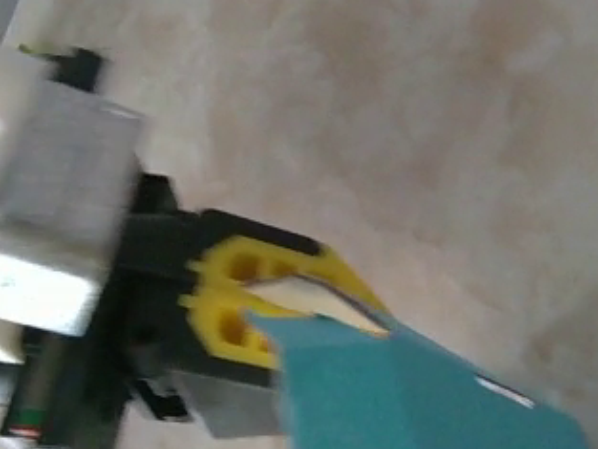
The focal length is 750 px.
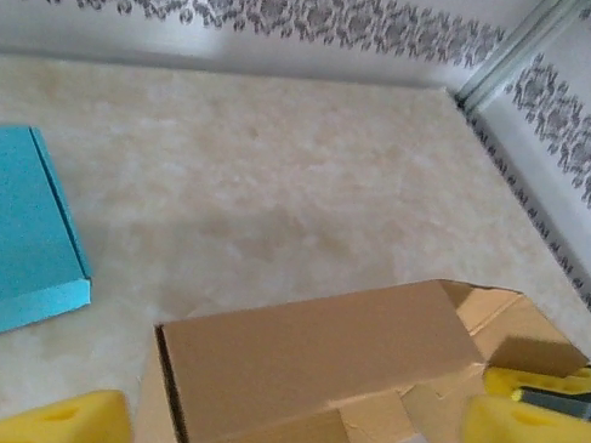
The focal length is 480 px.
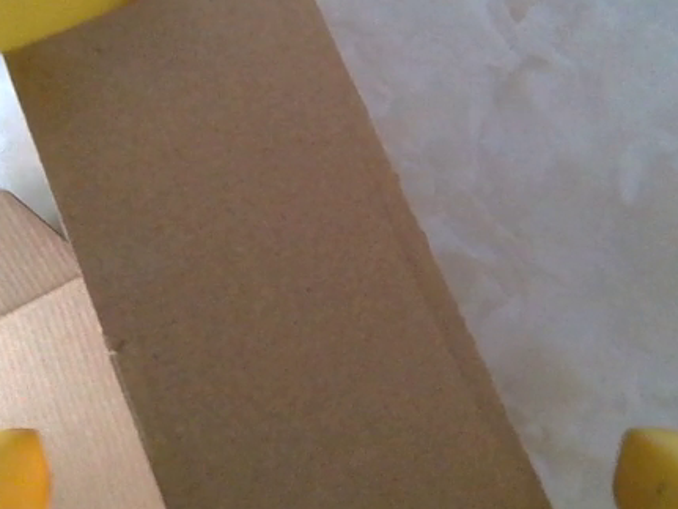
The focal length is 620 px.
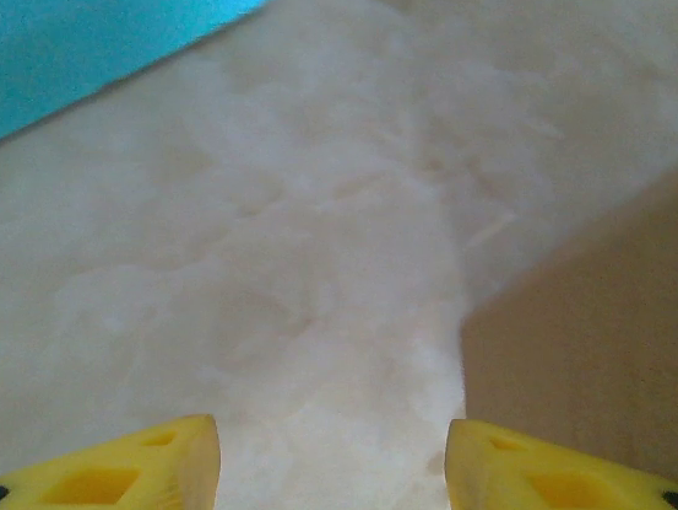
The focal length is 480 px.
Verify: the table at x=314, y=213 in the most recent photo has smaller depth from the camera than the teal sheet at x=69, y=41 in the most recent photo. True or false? false
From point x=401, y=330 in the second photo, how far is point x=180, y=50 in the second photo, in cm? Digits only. 40.1
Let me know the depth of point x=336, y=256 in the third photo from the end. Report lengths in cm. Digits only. 44.8
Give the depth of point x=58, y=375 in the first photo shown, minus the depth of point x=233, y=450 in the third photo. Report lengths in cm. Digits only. 12.9
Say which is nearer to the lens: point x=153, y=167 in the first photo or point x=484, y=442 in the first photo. point x=484, y=442 in the first photo
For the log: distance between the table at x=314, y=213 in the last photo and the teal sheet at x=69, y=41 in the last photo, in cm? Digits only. 9.5
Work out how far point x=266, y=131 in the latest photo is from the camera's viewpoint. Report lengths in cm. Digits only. 18.4
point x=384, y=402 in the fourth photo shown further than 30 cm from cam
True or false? false
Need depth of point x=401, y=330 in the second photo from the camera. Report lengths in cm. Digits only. 22.3
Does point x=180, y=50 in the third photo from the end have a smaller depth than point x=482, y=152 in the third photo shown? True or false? false
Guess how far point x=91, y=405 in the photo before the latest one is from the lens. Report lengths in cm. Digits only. 25.0
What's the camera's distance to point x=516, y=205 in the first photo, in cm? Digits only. 29.6
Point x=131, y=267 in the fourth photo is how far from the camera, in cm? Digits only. 15.6
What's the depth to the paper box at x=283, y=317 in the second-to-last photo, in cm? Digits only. 6.9
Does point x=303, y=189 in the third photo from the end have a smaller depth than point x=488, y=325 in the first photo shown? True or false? false
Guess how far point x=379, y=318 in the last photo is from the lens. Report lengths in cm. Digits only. 17.7
